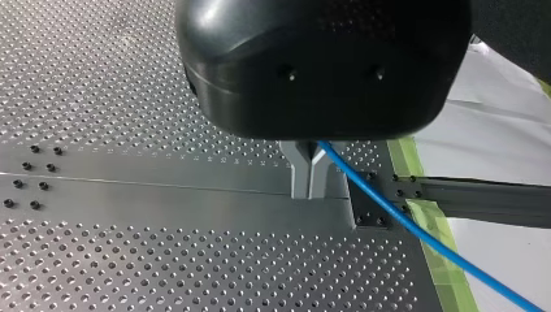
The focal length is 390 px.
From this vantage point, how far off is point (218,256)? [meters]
0.494 m

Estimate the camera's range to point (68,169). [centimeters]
53.6 cm

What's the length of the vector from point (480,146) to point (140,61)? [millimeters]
625 mm

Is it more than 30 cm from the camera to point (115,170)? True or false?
true

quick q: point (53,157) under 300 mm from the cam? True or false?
false

